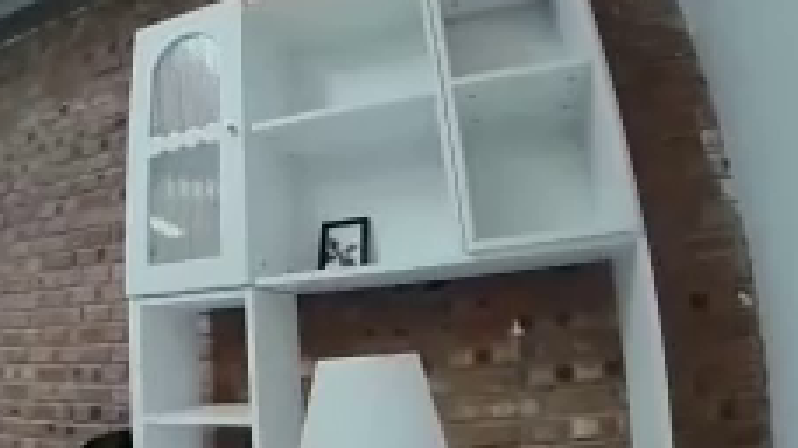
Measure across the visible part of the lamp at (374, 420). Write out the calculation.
Real span ≈ 17.8 cm
Edge pixels: (306, 420), (439, 420)
Apparent span = 439 − 306 = 133 px
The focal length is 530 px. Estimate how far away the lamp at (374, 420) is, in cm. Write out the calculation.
Depth = focal length × real span / apparent span = 530 × 17.8 / 133 = 70.9 cm
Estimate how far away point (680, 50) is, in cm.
109.6
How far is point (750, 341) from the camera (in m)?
0.939
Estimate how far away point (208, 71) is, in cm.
112.0
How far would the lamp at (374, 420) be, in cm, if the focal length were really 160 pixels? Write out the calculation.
Depth = focal length × real span / apparent span = 160 × 17.8 / 133 = 21.4 cm
